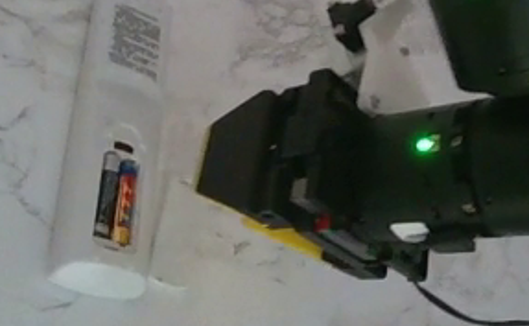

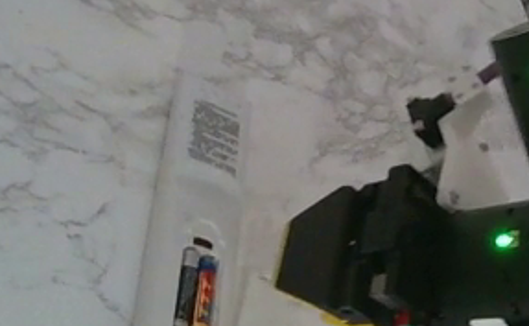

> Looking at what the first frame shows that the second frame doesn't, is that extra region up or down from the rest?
down
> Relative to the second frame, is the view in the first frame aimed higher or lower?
lower
